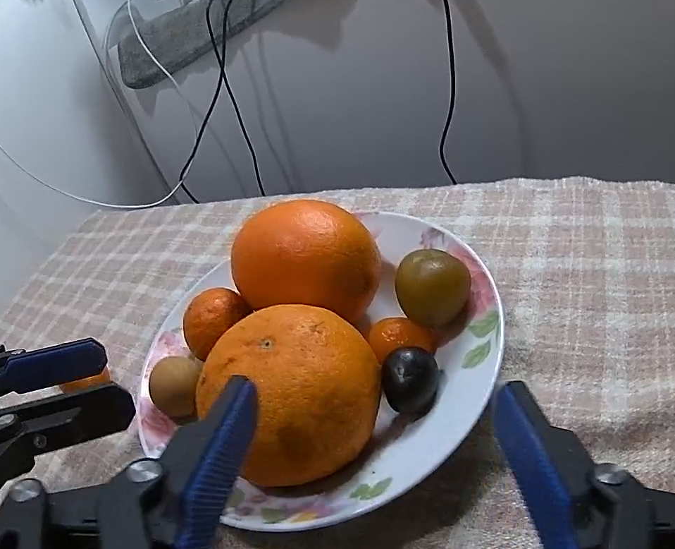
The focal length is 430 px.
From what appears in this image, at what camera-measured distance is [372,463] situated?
0.148 metres

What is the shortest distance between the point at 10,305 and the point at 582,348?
57.9cm

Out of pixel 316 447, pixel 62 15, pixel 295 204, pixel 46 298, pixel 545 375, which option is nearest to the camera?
pixel 316 447

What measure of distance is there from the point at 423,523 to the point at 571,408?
7.5 centimetres

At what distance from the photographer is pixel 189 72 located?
49.5 cm

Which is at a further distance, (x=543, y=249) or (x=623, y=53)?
(x=623, y=53)

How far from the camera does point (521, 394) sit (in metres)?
0.107

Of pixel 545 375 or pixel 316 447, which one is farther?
pixel 545 375

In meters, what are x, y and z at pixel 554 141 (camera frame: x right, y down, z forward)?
(0.218, -0.137, 0.389)

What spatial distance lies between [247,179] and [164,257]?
0.264 m

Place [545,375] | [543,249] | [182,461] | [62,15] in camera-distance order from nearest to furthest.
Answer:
[182,461], [545,375], [543,249], [62,15]

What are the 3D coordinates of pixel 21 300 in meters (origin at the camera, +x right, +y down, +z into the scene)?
(-0.383, 0.031, 0.422)

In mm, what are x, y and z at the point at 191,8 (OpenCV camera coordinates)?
(-179, -312, 424)

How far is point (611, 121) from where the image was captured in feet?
1.130

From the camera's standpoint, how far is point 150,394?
0.188 metres

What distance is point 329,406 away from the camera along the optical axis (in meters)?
0.140

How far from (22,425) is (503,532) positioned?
0.173 m

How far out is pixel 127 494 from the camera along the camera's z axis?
68mm

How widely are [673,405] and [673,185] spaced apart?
17.3cm

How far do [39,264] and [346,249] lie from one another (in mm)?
487

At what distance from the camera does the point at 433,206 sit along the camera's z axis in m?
0.291

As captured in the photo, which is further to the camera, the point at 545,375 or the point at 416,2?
the point at 416,2

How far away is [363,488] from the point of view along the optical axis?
0.136 metres
